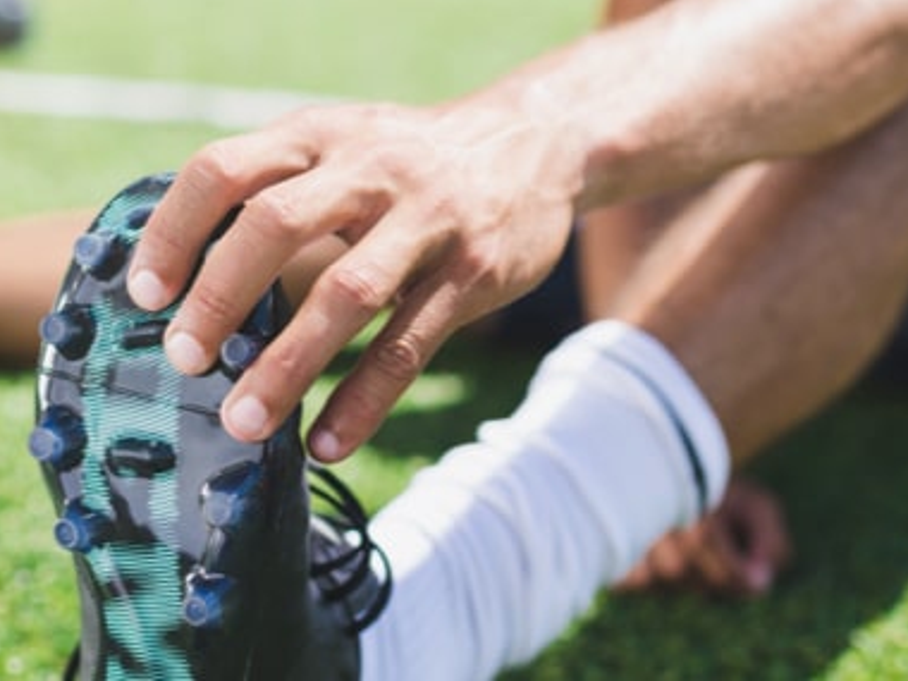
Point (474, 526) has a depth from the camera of 127 centimetres.
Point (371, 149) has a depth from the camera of 112 centimetres.
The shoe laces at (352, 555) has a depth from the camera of 123 centimetres.
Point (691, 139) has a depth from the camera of 127 centimetres.
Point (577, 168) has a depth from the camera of 121 centimetres.
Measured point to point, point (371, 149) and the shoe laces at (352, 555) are 23 centimetres apart.
